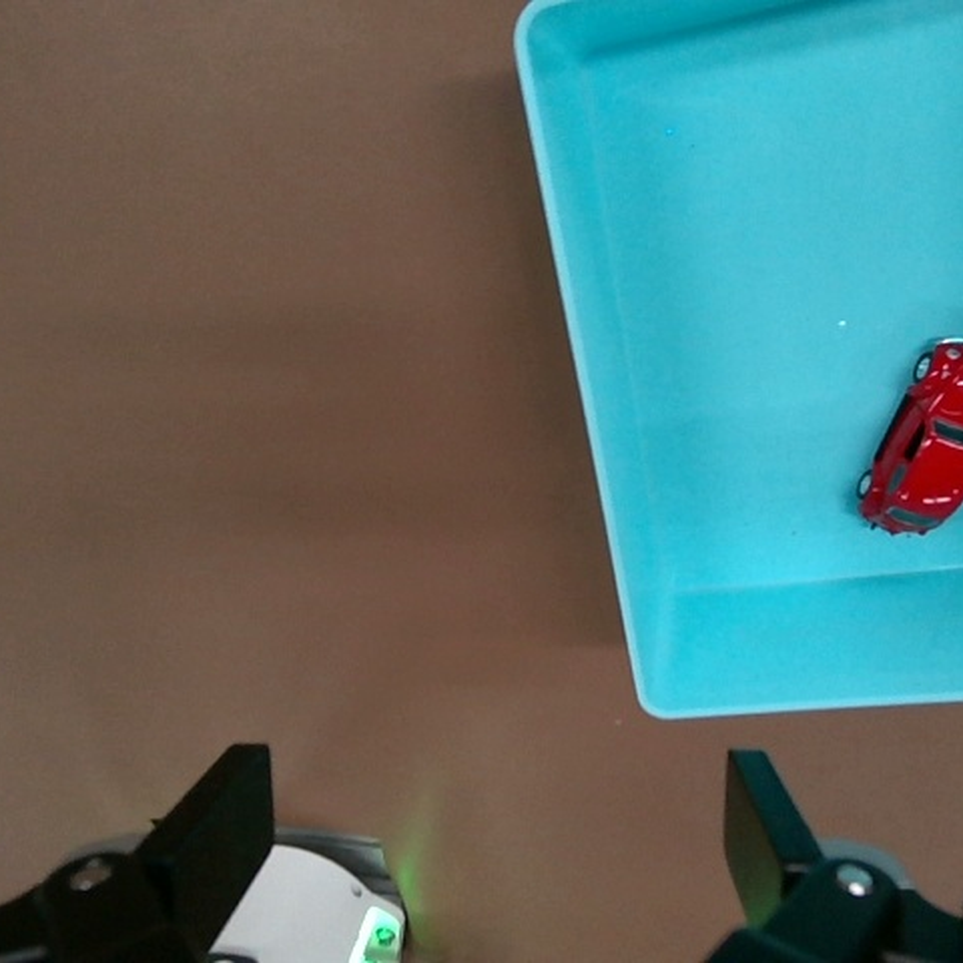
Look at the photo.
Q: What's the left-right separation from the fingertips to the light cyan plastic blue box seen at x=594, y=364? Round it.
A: 3 centimetres to the right
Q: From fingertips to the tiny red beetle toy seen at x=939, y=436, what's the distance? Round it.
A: 30 centimetres
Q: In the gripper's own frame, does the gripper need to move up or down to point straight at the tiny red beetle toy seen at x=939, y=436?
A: Up
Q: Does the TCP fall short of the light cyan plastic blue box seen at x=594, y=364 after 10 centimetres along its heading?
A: Yes
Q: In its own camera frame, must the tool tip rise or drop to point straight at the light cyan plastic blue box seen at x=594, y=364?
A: Up
